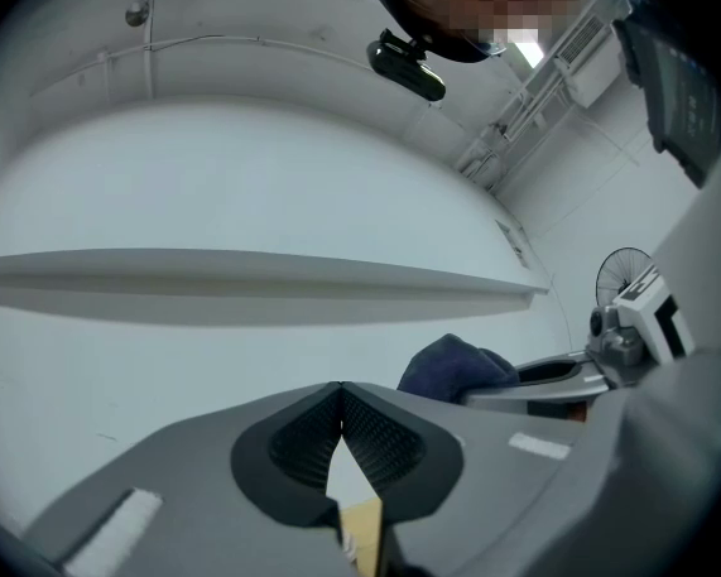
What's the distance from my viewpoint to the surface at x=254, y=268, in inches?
Approx. 20.2 in
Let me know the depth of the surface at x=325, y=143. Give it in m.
Approx. 0.937 m
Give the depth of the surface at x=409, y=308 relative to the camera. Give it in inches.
Approx. 32.5 in
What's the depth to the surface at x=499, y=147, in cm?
Approx. 178.5 cm
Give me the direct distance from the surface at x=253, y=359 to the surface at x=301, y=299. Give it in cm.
Approx. 24.7 cm
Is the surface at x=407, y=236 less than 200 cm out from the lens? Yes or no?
Yes
